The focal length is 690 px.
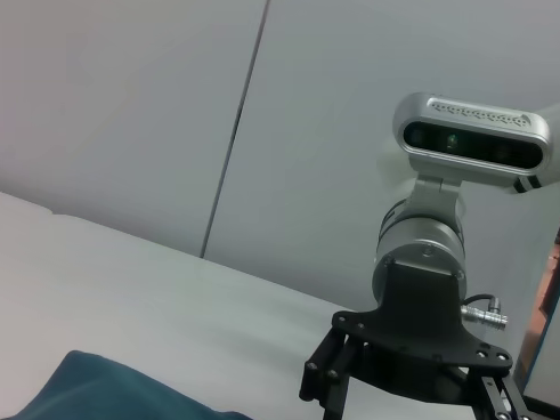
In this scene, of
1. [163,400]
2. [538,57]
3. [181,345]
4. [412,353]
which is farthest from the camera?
[538,57]

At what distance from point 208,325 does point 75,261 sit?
18.6cm

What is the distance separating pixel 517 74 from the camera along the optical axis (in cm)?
83.8

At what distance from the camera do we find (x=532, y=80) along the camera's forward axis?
836 millimetres

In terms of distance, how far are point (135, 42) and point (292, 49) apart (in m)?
0.213

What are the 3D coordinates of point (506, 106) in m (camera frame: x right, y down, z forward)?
(0.273, -0.124, 0.845)

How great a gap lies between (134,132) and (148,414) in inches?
22.52

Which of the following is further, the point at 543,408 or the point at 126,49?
the point at 543,408

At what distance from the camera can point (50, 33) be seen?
954 millimetres

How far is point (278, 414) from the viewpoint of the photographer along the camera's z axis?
53.0cm

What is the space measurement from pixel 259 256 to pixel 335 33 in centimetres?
30.3

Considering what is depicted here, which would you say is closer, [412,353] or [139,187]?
[412,353]

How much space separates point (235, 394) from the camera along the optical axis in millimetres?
543

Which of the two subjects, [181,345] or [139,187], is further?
[139,187]

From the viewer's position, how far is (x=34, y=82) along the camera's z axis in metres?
0.969

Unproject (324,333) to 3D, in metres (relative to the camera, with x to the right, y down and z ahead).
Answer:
(0.048, 0.134, 0.749)

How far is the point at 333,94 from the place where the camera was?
0.884 metres

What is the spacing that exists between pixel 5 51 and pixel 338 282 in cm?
55.6

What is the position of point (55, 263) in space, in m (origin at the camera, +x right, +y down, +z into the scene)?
(-0.239, 0.057, 0.741)

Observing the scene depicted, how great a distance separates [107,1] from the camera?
93.1 centimetres

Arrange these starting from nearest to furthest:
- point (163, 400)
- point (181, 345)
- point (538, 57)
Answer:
point (163, 400) < point (181, 345) < point (538, 57)

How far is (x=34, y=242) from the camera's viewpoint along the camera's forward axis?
0.795 meters
